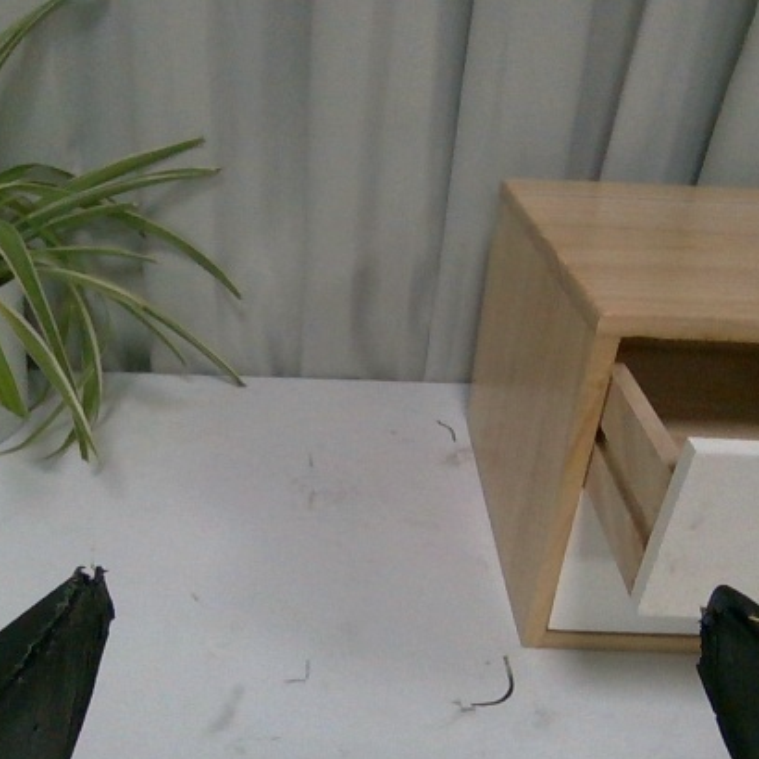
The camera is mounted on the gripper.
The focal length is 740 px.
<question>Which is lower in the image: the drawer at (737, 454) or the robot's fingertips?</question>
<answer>The robot's fingertips.</answer>
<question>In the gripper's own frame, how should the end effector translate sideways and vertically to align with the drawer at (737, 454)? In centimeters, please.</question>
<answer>Right: 12.9 cm / down: 6.3 cm.</answer>
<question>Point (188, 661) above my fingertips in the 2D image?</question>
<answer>No.</answer>
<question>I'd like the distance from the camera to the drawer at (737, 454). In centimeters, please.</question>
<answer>24.6 cm.</answer>
